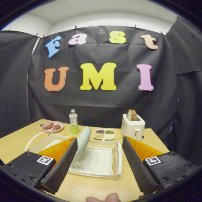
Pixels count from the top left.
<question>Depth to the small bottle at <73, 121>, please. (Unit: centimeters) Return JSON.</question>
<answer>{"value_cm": 61.7}</answer>
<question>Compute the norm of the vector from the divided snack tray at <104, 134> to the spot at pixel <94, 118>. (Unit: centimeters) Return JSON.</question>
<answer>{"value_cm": 27.6}</answer>
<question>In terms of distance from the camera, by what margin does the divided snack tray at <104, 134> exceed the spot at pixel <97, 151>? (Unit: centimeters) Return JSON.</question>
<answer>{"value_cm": 22.6}</answer>
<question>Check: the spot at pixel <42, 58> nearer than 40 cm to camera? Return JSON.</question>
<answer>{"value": false}</answer>
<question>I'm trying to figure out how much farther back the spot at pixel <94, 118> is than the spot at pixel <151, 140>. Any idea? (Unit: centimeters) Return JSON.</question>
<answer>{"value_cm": 37.3}</answer>
